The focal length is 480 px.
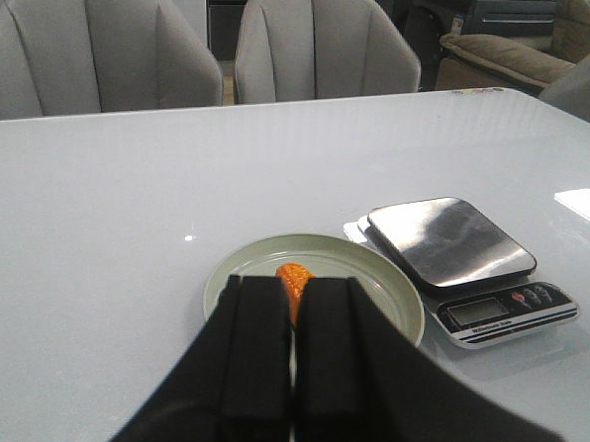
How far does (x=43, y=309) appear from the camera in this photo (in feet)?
1.470

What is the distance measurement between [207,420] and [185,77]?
106.7 cm

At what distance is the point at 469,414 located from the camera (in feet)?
0.220

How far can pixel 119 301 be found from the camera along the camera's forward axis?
1.517ft

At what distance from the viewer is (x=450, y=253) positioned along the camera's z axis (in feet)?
1.633

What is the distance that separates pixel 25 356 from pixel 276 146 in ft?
1.534

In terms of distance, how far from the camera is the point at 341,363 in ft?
0.282

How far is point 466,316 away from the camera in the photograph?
443mm

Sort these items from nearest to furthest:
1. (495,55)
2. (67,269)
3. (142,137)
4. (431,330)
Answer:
(431,330) → (67,269) → (142,137) → (495,55)

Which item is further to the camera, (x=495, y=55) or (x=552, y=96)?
(x=495, y=55)

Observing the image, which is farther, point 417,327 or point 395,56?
point 395,56

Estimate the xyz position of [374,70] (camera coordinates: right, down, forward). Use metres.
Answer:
(0.203, -0.382, 1.219)

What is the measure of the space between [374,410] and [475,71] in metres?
1.894

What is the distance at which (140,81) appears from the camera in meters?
1.068

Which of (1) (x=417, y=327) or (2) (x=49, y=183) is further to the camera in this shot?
(2) (x=49, y=183)

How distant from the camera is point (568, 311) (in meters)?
0.460

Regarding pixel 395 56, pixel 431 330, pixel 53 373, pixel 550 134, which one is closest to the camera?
pixel 53 373

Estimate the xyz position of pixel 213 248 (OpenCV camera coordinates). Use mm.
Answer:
(-90, 30, 537)

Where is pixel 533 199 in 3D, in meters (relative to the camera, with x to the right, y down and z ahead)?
(0.331, -0.031, 0.679)

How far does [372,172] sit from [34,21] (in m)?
0.749

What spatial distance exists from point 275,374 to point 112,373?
1.180 feet

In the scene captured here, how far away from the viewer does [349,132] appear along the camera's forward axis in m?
0.830

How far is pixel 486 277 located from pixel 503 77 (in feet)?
4.688
